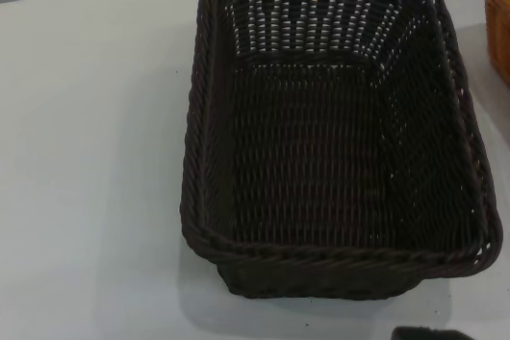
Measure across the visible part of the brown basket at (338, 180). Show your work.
Real size ≈ 20.3 cm
Edge pixels: (186, 149), (483, 149)
Size in pixels = 483 − 186 = 297 px
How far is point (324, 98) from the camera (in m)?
0.561
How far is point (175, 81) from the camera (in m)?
0.598
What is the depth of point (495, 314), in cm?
45.2
